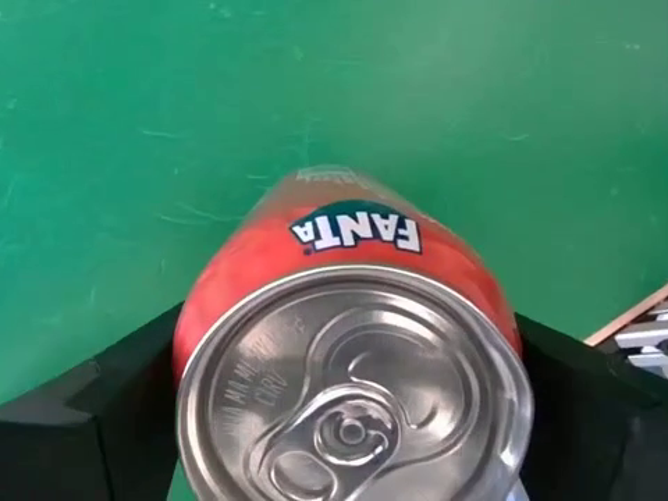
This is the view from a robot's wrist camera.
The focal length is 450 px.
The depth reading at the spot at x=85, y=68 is 0.163 metres.
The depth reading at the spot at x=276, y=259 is 0.071 metres.
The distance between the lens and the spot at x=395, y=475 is 0.075 metres.
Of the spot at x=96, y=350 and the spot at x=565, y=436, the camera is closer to the spot at x=565, y=436.
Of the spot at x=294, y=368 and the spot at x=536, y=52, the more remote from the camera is the spot at x=536, y=52.
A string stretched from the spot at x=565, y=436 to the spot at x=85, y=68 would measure 0.186 metres.
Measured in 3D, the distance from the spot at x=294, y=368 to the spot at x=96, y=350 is 0.160 metres.
